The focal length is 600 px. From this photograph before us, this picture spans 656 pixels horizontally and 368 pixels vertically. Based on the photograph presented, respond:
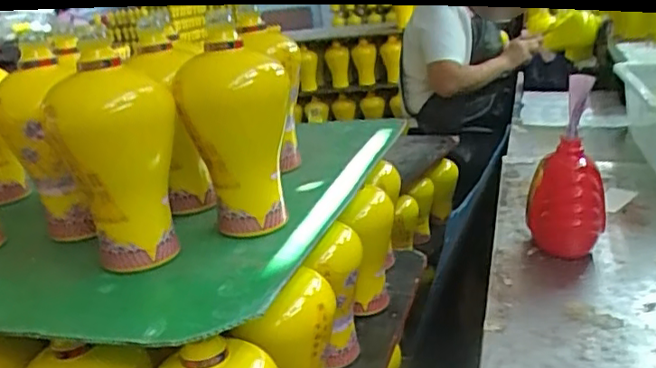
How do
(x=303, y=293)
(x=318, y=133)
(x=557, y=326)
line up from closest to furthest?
(x=303, y=293) < (x=557, y=326) < (x=318, y=133)

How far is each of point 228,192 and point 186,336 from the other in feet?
0.558

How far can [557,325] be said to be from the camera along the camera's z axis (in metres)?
0.637

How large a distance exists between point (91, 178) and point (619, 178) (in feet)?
2.750

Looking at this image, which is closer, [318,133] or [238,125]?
[238,125]

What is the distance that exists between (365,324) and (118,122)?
0.440 meters

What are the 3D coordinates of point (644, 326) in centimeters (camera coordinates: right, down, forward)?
(32.9, 14.9, 62.3)

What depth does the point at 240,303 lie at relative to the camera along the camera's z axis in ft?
1.455

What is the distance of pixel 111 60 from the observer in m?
0.460

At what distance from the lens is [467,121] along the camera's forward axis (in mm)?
1327

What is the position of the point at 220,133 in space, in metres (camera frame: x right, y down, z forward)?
(-0.099, -0.047, 0.553)

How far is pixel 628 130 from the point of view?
117.0 cm

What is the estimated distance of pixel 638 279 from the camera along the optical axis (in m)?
0.708

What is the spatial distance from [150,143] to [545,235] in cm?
51.0

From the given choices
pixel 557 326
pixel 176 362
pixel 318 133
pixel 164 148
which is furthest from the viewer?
pixel 318 133

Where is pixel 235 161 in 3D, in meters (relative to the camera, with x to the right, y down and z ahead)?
(-0.086, -0.021, 0.560)

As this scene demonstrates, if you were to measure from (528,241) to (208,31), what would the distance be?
1.708 feet

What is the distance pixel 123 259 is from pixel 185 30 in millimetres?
215

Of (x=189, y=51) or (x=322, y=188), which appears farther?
(x=322, y=188)

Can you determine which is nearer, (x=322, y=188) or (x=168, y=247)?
(x=168, y=247)

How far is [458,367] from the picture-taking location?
103.5cm

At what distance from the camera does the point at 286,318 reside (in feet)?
1.848

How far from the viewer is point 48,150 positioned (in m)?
0.547
